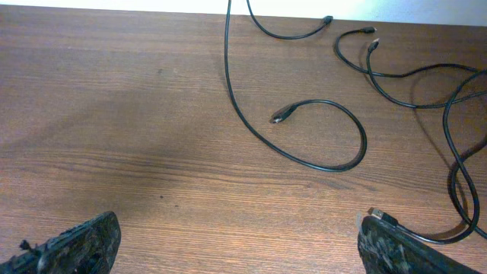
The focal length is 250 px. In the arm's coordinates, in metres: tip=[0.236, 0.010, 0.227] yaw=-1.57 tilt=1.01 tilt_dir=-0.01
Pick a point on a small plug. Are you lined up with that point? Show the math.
Small plug: at (281, 114)
Spot straight below the gripper: below the image
Gap right in the image ≈ 0.068 m
Gap up in the image ≈ 0.234 m
Image right, in the arm's axes = (cos(yaw), sin(yaw)) = (cos(-1.57), sin(-1.57)) = (0.001, -1.000)
Image up, in the arm's axes = (-sin(yaw), cos(yaw)) = (1.000, 0.001)
Move = gap right * image right + gap up * image up = 0.068 * (0.001, -1.000) + 0.234 * (1.000, 0.001) = (0.234, -0.068) m
Goal = tip + move = (0.236, 0.010) + (0.234, -0.068) = (0.470, -0.058) m
Length of the move = sqrt(0.234^2 + (-0.068)^2) = 0.244 m
Lined up (within 0.02 m)? 0.244 >= 0.02, so no
